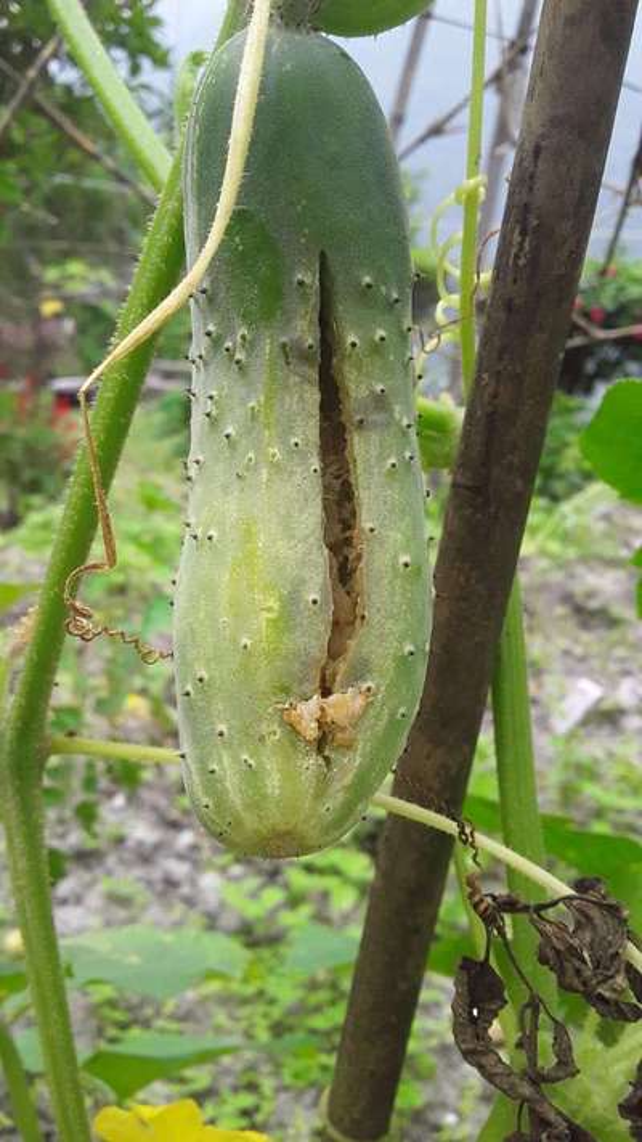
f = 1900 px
How far off is the cucumber at (297, 461) from whoever took this picture?
A) 39 centimeters B) 64 centimeters

A

Estimate the true distance between the green leaf at (153, 959) and point (201, 567).
A) 64 centimeters B) 34 centimeters

B

Depth reading at point (201, 567)?
A) 25 centimeters B) 98 centimeters C) 39 centimeters D) 62 centimeters

C

What's the distance from my viewpoint to the green leaf at (153, 959)?
A) 39 centimeters B) 70 centimeters

B

Camera-wise, point (402, 651) or point (471, 707), which is closer?
A) point (402, 651) B) point (471, 707)

A

Quick check: how far is the cucumber at (297, 461) from point (437, 408)?
A) 44 centimeters B) 95 centimeters C) 10 centimeters D) 21 centimeters

C

depth from camera for point (437, 408)
A) 12 centimeters B) 6 centimeters C) 48 centimeters D) 24 centimeters

C

Q: distance between point (471, 707) and point (402, 651)?
A) 8 centimeters B) 4 centimeters

A

